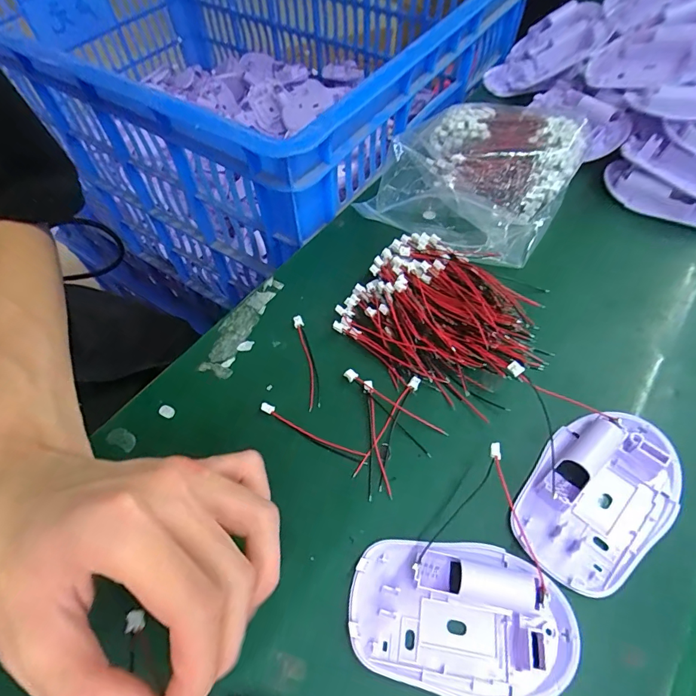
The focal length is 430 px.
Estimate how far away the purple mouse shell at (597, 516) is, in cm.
21.4
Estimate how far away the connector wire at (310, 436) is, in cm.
24.8
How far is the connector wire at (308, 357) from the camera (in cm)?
27.6
